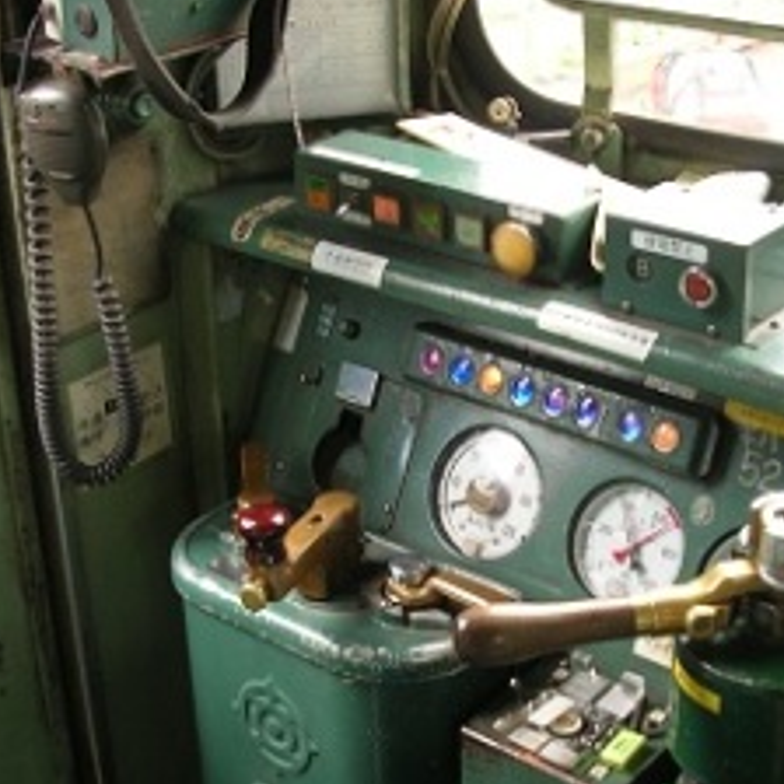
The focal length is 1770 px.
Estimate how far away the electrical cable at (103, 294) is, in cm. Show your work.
Edge pixels: (38, 171), (59, 475)
Actual size parallel to the image plane ~ 24.2 cm
Size in the image = sqrt((59 - 38)**2 + (475 - 171)**2) = 305 px
Depth = focal length * actual size / size in the image = 1770 * 24.2 / 305 = 140.4 cm
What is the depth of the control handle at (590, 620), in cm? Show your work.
Edge pixels: (453, 642), (762, 588)
Actual size parallel to the image plane ~ 19.5 cm
Size in the image = sqrt((762 - 453)**2 + (642 - 588)**2) = 314 px
Depth = focal length * actual size / size in the image = 1770 * 19.5 / 314 = 109.9 cm
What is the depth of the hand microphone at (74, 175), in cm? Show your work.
Edge pixels: (49, 70), (100, 486)
Actual size parallel to the image plane ~ 32.7 cm
Size in the image = sqrt((100 - 49)**2 + (486 - 70)**2) = 419 px
Depth = focal length * actual size / size in the image = 1770 * 32.7 / 419 = 138.1 cm
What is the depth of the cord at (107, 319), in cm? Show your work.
Edge pixels: (38, 171), (59, 475)
Actual size parallel to the image plane ~ 24.2 cm
Size in the image = sqrt((59 - 38)**2 + (475 - 171)**2) = 305 px
Depth = focal length * actual size / size in the image = 1770 * 24.2 / 305 = 140.4 cm
